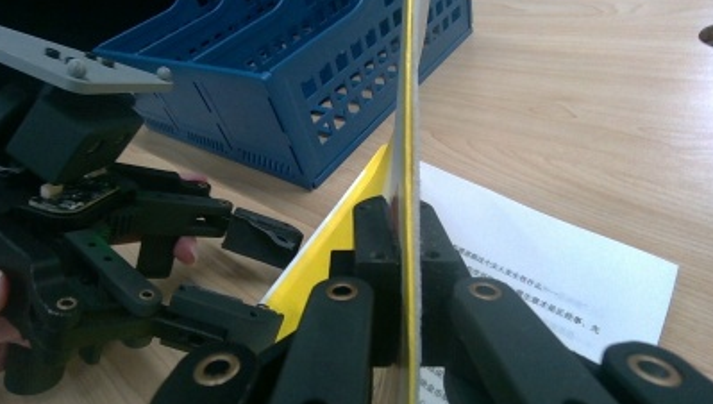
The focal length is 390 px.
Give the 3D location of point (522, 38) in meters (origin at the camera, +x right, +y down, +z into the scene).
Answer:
(0.156, -0.153, 0.363)

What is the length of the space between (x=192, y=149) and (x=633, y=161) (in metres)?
0.35

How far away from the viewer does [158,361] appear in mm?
207

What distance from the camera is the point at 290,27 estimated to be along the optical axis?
33.6 centimetres

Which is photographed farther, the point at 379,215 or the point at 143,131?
the point at 143,131

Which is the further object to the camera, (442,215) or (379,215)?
(442,215)

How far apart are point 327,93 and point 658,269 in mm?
209

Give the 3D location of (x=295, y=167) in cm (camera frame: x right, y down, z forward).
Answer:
(-4.2, -2.4, 26.8)

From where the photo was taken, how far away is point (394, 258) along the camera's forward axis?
7.9 cm

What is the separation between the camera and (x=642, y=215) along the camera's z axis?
0.20 m

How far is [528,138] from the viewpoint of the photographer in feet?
0.86

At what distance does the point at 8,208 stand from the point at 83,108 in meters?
0.04

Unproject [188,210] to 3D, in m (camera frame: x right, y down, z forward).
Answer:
(-0.087, 0.004, 0.200)

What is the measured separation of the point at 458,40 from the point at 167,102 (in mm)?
275

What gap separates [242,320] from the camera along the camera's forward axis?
0.451 ft

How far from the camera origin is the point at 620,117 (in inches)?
10.09

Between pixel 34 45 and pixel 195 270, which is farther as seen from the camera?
pixel 195 270

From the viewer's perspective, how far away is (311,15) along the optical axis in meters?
0.34

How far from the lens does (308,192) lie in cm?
27.8

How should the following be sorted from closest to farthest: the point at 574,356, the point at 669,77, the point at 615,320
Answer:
the point at 574,356
the point at 615,320
the point at 669,77

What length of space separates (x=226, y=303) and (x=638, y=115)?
27.4 centimetres

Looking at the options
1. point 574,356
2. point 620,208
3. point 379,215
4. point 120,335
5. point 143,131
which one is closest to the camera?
point 574,356

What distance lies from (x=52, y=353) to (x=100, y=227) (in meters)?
0.07
